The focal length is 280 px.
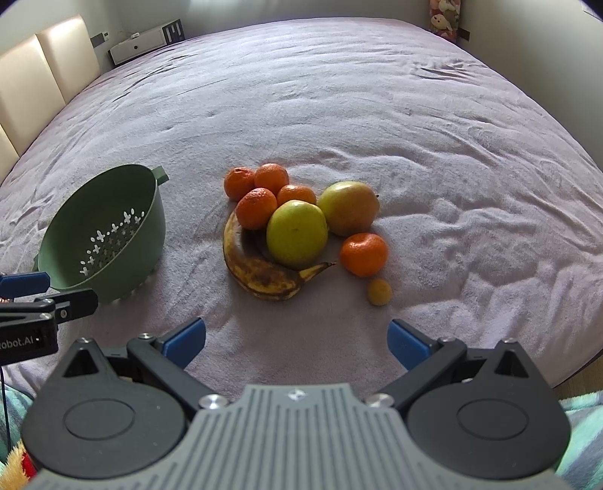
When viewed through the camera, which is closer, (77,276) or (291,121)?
(77,276)

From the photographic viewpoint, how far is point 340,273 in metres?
0.284

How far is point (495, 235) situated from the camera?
0.286 metres

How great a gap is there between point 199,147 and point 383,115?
0.326 metres

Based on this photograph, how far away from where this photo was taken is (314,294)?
0.275 metres

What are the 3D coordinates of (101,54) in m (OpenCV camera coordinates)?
(-1.379, -1.415, 1.244)

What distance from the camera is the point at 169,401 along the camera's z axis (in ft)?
0.177

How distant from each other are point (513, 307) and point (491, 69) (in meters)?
0.942

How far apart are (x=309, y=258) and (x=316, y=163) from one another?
172 mm

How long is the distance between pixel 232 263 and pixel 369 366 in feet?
0.538

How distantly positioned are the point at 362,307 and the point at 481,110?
0.531 metres

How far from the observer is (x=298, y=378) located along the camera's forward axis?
0.762 feet

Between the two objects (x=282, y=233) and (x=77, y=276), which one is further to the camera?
(x=77, y=276)

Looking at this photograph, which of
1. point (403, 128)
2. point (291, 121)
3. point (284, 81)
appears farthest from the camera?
point (284, 81)

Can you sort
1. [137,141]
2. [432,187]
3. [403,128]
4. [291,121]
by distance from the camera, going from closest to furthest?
[432,187] → [403,128] → [291,121] → [137,141]

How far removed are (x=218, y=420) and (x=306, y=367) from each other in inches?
7.86

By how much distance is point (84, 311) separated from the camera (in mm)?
136

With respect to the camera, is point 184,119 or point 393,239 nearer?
point 393,239

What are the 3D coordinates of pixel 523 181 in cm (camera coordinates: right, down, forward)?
(36.0, -11.6, 33.1)

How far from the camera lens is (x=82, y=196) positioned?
31.6cm

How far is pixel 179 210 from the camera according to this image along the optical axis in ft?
1.193

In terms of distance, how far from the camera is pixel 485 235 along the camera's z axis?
28.8 cm

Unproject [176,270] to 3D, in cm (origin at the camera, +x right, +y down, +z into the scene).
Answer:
(-13.9, 1.8, 30.8)
